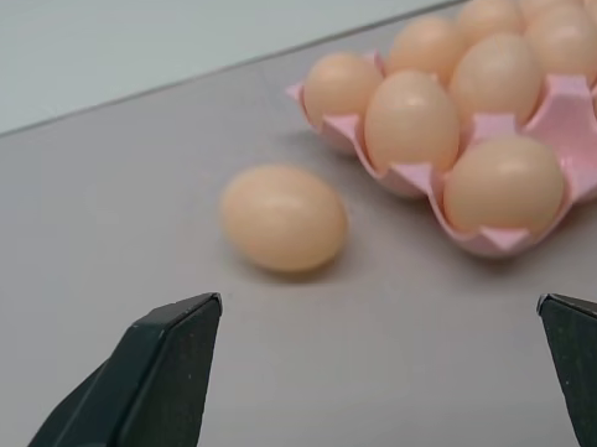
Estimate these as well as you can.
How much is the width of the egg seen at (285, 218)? Maybe 4.6 centimetres.
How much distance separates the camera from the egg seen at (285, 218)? 16.9 centimetres.
